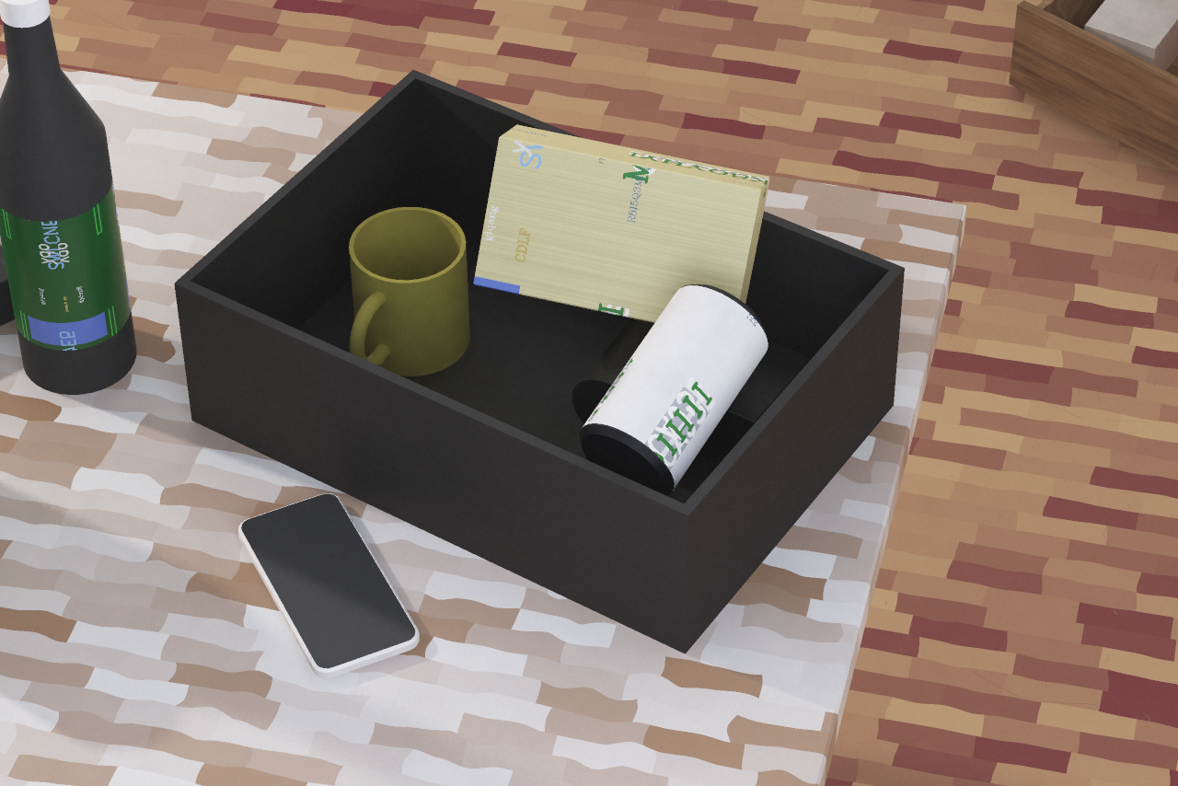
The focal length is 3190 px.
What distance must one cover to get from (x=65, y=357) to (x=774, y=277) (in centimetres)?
46.6

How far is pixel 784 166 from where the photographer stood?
335.1 cm

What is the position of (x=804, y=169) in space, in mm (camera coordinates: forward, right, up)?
(3346, 227, 234)

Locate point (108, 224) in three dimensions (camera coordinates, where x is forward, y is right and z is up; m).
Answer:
(2.034, -0.307, 0.108)

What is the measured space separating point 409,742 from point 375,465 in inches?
7.85

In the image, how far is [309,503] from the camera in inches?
79.51

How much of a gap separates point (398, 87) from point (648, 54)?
4.487 ft

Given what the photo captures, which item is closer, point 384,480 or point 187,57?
point 384,480

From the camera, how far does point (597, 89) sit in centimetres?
344.8

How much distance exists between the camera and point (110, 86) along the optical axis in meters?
2.347

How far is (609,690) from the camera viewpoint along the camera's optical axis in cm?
191.5

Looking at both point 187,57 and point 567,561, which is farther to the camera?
point 187,57

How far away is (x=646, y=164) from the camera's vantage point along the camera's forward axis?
1.973 meters

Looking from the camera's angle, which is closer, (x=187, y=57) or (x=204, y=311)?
(x=204, y=311)

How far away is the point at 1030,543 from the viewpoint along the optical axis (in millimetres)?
2949

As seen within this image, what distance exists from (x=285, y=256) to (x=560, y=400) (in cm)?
20.4

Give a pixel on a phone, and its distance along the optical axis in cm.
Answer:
(328, 585), 196.8 cm

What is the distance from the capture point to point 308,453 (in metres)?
2.034

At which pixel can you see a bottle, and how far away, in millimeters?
(59, 218), 2003 millimeters
